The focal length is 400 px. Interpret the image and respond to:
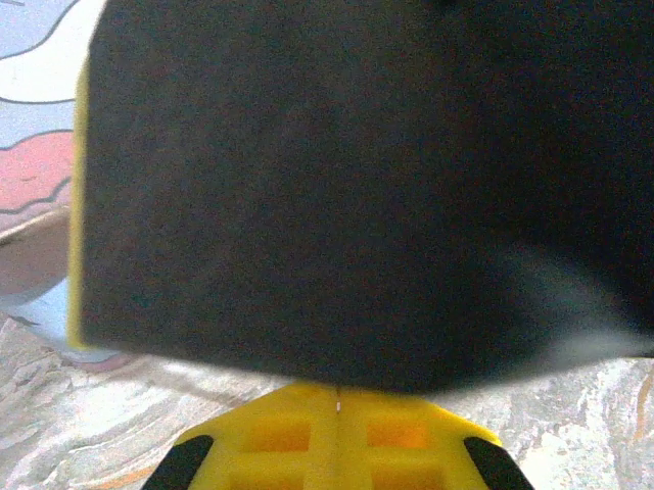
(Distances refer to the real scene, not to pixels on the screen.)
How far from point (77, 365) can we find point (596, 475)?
168 mm

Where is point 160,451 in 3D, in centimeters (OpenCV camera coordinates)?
(-4.9, 5.9, 11.4)

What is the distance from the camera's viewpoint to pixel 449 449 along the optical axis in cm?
6.0

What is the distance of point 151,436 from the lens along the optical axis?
0.116 m

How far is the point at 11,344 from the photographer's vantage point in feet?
0.405

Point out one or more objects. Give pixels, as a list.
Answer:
- big dark blurry block (357, 185)

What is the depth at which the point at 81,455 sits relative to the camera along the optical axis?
111 millimetres

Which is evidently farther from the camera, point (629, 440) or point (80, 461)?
point (629, 440)

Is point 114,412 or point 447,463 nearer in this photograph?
point 447,463

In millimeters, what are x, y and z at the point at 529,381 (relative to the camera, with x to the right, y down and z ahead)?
(71, 48, 142)

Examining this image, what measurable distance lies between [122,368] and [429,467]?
4.10 inches

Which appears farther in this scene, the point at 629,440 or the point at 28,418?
the point at 629,440

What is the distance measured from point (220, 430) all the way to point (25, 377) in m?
0.091

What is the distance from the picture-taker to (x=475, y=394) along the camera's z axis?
0.447 feet

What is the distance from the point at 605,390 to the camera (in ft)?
0.472

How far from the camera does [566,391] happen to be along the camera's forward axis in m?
0.142

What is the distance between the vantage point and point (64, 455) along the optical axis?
11.0 cm
